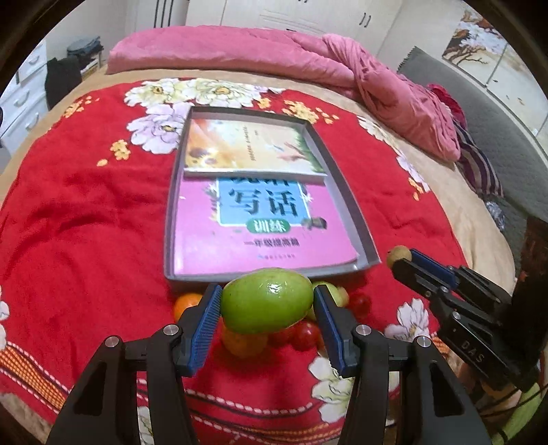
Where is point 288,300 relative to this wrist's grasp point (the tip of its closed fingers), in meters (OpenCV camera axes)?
(0.010, -0.001, -0.027)

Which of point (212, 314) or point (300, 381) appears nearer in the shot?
point (212, 314)

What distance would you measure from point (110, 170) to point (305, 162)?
283 millimetres

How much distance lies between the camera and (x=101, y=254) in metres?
0.171

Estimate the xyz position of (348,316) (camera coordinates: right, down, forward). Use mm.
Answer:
(35, 37, 86)

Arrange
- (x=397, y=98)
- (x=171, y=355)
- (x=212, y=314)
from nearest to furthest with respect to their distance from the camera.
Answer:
(x=171, y=355), (x=212, y=314), (x=397, y=98)

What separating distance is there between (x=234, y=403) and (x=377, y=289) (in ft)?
0.685

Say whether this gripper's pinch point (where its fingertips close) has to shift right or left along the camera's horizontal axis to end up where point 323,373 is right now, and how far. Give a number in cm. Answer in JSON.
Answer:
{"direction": "right", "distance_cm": 5.4}

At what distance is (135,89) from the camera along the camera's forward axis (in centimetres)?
31.5

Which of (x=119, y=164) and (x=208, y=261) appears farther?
(x=119, y=164)

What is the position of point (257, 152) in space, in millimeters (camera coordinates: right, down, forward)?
(-19, -120, 295)

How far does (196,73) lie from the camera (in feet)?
1.521

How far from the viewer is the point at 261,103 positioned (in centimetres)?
39.2

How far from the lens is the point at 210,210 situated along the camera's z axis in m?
0.233

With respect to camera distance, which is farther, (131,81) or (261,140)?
(131,81)

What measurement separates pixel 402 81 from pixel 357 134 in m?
0.372

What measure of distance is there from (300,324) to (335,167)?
0.759ft

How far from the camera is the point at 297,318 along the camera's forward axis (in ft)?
0.353

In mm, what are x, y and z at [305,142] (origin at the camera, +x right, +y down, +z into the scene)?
(63, -165, 351)

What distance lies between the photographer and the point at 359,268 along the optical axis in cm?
20.8

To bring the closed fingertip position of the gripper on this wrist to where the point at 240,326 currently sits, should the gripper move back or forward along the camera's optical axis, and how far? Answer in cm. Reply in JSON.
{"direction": "back", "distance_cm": 2.8}

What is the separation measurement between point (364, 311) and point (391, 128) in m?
0.686

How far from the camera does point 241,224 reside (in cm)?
23.4

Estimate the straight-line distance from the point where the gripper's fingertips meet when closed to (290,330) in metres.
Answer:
0.076

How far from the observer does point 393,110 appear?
52.2 centimetres

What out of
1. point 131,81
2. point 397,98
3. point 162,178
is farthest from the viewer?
point 397,98
